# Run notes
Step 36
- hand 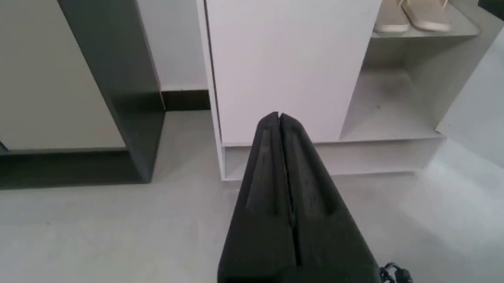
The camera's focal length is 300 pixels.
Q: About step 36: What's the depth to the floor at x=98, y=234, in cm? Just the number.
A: 63.3
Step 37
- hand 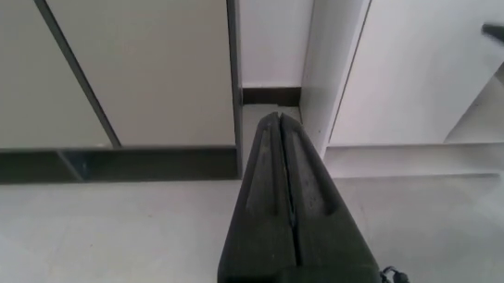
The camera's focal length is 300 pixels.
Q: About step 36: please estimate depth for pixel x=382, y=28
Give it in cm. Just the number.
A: 50.2
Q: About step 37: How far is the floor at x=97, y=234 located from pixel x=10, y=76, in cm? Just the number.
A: 34.5
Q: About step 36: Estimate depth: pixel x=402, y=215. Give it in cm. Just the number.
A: 66.5
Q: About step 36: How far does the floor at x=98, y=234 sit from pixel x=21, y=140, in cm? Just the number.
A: 23.6
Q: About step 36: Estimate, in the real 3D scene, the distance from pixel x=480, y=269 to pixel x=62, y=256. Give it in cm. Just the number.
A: 82.4
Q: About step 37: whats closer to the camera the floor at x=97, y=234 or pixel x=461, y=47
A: pixel x=461, y=47
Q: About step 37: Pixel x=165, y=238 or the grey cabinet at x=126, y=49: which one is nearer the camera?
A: grey cabinet at x=126, y=49
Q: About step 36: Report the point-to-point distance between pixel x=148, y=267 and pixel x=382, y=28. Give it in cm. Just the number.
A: 61.2
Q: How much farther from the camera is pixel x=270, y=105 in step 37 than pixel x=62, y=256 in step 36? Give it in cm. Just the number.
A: 28.2
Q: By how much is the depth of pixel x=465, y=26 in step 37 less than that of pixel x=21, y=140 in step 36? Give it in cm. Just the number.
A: 14.0
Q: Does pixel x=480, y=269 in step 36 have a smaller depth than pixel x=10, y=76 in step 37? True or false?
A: False.
